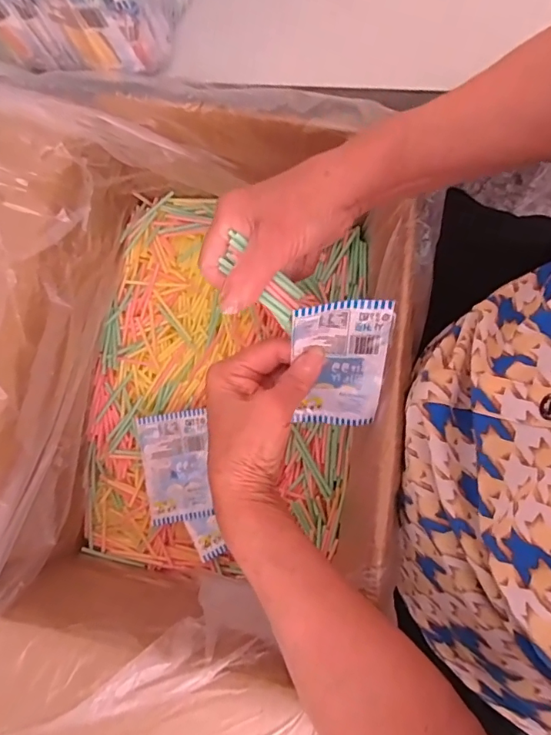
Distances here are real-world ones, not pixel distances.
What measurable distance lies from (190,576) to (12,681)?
0.601 feet

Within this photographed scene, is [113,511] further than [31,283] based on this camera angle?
Yes

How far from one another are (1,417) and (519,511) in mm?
312

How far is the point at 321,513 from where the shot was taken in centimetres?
44.2

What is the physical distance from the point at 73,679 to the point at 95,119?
1.278 ft

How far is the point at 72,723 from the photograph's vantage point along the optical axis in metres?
0.27

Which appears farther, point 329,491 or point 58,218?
point 329,491

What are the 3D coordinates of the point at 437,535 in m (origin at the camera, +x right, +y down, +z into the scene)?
(0.101, 0.105, 0.288)

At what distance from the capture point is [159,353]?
47.2cm

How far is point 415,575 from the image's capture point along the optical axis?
32.7 cm

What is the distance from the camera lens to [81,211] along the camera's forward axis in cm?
35.7

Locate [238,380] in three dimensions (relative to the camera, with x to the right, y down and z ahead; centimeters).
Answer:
(-2.4, 0.9, 30.6)

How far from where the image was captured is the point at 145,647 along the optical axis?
0.926 feet

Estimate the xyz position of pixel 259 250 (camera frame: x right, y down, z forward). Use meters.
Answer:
(-0.010, -0.072, 0.289)

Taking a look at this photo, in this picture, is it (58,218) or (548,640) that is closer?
(548,640)

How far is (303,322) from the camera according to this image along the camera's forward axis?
29.9cm

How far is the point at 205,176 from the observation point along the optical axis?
0.43 metres

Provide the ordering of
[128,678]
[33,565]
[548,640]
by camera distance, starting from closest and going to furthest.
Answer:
[548,640] → [128,678] → [33,565]

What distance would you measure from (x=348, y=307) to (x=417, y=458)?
0.354ft

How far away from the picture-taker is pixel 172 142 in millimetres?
383

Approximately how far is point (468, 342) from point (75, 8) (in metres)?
0.34

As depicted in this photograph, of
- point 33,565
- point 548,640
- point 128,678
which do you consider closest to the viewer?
point 548,640

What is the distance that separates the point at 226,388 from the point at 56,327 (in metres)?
0.14
